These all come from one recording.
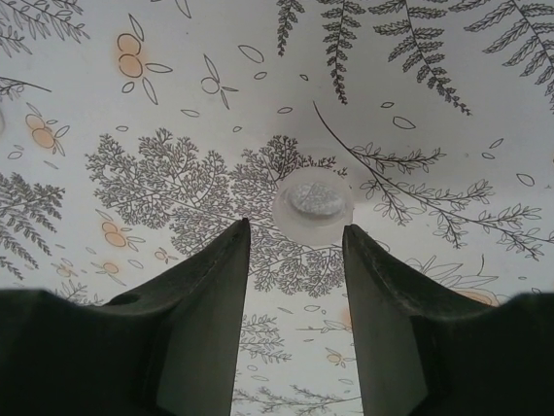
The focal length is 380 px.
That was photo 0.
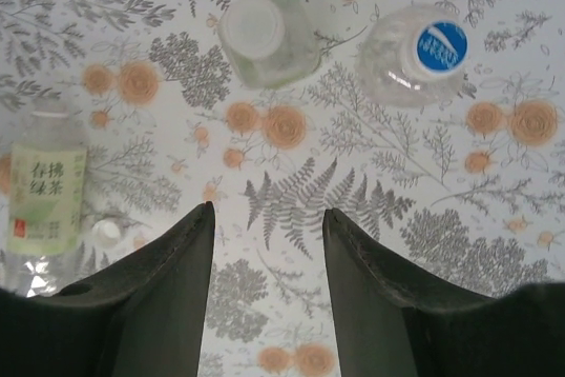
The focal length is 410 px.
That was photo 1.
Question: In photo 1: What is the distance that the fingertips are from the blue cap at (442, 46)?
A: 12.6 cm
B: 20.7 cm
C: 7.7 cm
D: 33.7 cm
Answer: A: 12.6 cm

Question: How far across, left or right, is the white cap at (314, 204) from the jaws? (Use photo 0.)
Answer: 0.8 cm right

